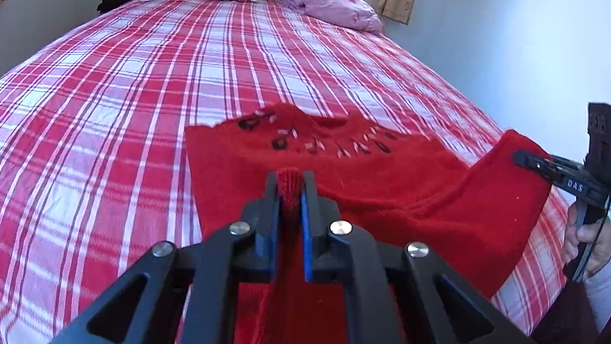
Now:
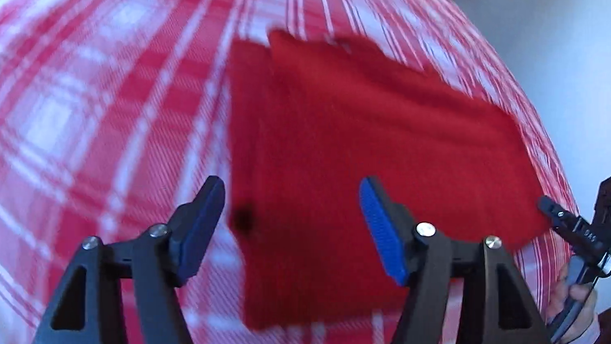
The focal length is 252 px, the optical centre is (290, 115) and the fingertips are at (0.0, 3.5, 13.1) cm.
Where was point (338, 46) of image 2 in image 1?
[267, 118]
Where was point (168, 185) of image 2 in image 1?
[159, 235]
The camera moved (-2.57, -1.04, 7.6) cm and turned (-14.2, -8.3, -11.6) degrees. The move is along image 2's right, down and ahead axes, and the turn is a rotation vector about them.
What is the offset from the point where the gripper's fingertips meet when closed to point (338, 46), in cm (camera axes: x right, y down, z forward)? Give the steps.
Match in image 1: (267, 118)
Lens distortion: too large to triangulate
Estimated depth ≈ 26.5 cm
Right of the camera ≈ 5.2 cm
Down from the camera ≈ -7.6 cm
Offset = (right, down, depth) − fingertips = (5.2, -7.6, 26.5) − (0.0, 3.5, 13.1) = (5.2, -11.1, 13.4) cm
Between the fingers? no
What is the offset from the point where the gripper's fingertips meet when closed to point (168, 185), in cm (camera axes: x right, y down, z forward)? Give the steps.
Match in image 1: (159, 235)
Lens distortion: too large to triangulate
Estimated depth ≈ 13.6 cm
Right of the camera ≈ -7.4 cm
Down from the camera ≈ 4.2 cm
Offset = (right, down, depth) − fingertips = (-7.4, 4.2, 13.6) − (0.0, 3.5, 13.1) = (-7.4, 0.7, 0.5) cm
Between the fingers? no
